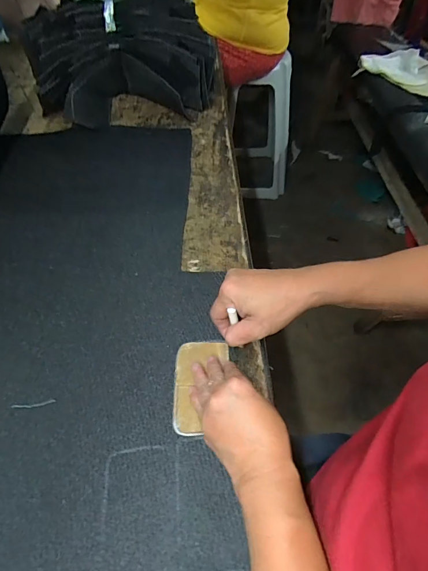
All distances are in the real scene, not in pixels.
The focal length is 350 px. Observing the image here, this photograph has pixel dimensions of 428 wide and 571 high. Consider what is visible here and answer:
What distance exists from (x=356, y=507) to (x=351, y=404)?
3.131ft

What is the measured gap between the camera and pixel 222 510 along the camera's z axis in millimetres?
299

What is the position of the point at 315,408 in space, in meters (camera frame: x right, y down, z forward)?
(0.331, 0.400, 1.106)

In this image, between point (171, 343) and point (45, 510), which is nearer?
point (45, 510)

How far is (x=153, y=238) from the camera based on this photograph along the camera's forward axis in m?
0.509

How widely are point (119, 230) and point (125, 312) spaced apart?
149mm

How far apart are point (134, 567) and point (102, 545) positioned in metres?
0.032

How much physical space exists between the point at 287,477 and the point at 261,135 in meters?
2.021

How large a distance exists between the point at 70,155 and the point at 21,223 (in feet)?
0.549

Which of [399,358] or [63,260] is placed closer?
[63,260]

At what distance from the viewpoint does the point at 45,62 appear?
26.21 inches

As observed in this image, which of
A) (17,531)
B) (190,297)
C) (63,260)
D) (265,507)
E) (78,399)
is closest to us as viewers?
(265,507)

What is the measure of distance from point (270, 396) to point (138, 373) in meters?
0.145

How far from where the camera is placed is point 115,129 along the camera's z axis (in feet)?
2.229

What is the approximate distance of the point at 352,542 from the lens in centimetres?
22.9

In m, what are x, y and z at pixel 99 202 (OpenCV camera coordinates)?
(-0.179, -0.129, 0.562)

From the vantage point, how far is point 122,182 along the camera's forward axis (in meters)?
0.595

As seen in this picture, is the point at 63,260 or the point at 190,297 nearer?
the point at 190,297

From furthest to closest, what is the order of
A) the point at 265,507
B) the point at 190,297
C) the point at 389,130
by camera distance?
the point at 389,130 → the point at 190,297 → the point at 265,507

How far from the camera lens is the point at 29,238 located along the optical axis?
0.515m

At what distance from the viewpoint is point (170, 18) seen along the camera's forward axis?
72.4 centimetres

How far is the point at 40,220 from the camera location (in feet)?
1.751

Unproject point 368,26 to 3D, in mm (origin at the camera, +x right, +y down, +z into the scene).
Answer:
(714, -1190, 1629)
